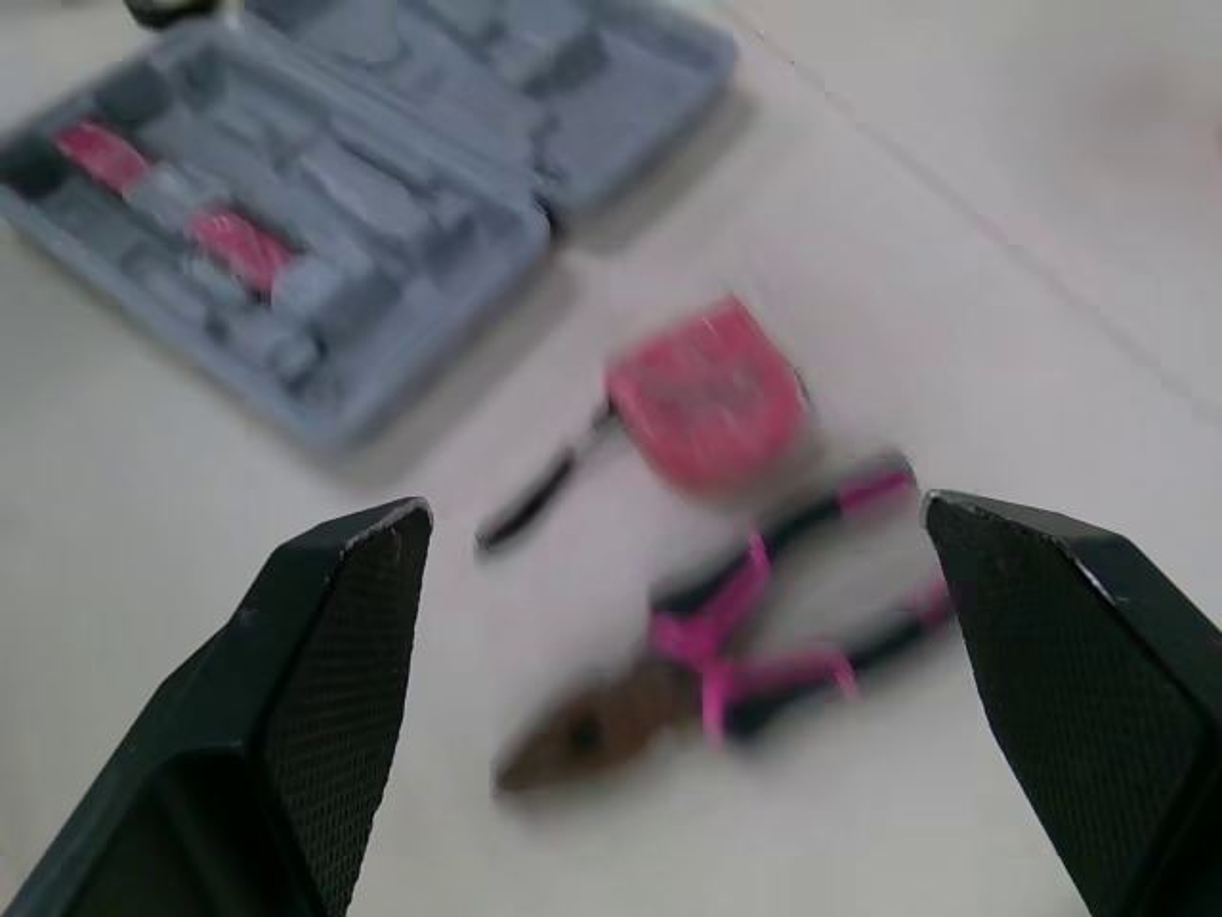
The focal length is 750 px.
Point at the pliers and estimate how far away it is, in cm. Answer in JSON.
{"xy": [680, 682], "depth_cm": 20.1}
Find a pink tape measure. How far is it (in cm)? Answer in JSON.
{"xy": [707, 396], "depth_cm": 24.5}
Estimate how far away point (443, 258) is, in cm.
27.0
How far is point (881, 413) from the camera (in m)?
0.255
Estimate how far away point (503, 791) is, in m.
0.195
